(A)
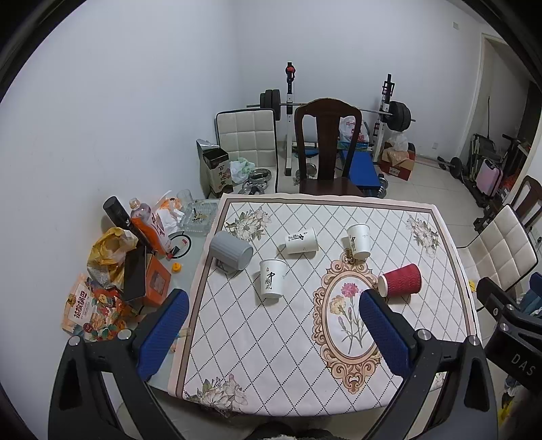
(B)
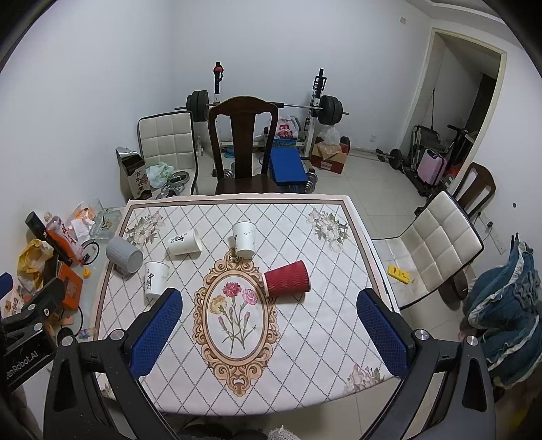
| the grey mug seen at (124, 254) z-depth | 48.5cm. |
